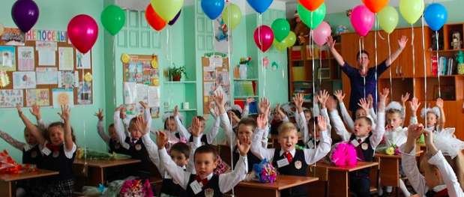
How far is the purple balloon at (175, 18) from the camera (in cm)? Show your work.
Edges: (181, 10), (167, 24)
Real size ≈ 25.3 cm
Apparent size = √((181 − 167)² + (24 − 10)²) = 20 px
Focal length ≈ 570 px
Depth = focal length × real size ÷ apparent size = 570 × 25.3 ÷ 20 = 721.0 cm
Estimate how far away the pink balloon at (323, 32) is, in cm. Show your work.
Edges: (313, 41), (330, 26)
Real size ≈ 31.1 cm
Apparent size = √((330 − 313)² + (41 − 26)²) = 23 px
Depth = focal length × real size ÷ apparent size = 570 × 31.1 ÷ 23 = 770.7 cm
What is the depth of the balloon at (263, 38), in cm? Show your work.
Edges: (263, 24), (263, 52)
Real size ≈ 39.9 cm
Apparent size = 52 − 24 = 28 px
Depth = focal length × real size ÷ apparent size = 570 × 39.9 ÷ 28 = 812.2 cm
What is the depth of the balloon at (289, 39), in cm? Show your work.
Edges: (295, 34), (286, 45)
Real size ≈ 24.6 cm
Apparent size = √((295 − 286)² + (45 − 34)²) = 14 px
Depth = focal length × real size ÷ apparent size = 570 × 24.6 ÷ 14 = 1001.6 cm
